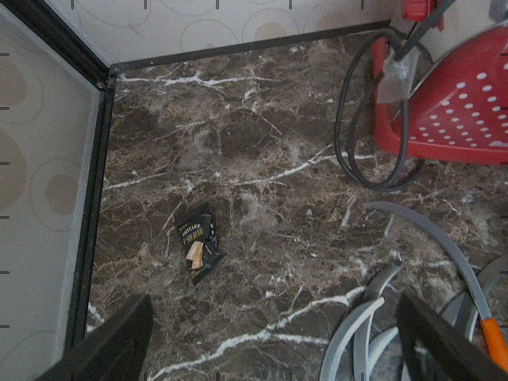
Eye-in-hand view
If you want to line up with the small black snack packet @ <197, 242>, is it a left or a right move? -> left
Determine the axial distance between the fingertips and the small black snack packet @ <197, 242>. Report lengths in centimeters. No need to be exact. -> roughly 17 centimetres
